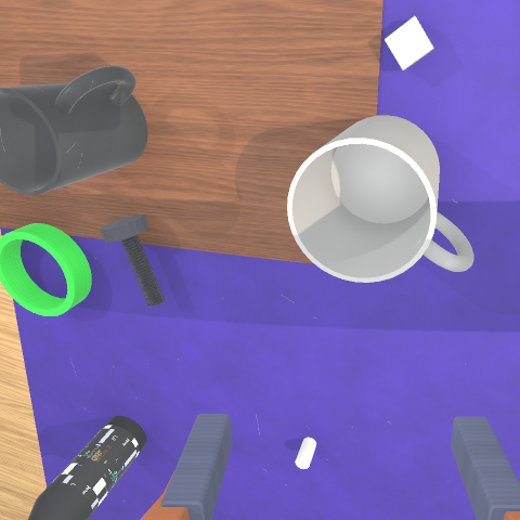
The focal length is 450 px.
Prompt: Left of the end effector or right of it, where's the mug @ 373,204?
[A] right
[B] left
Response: [A]

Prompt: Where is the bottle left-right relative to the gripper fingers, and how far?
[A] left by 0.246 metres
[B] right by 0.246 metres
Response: [A]

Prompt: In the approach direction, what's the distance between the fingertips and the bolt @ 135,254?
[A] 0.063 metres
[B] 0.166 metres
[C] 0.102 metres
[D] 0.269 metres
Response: [D]

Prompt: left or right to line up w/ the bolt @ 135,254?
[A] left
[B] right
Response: [A]

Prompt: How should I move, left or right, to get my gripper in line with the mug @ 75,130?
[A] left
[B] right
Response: [A]

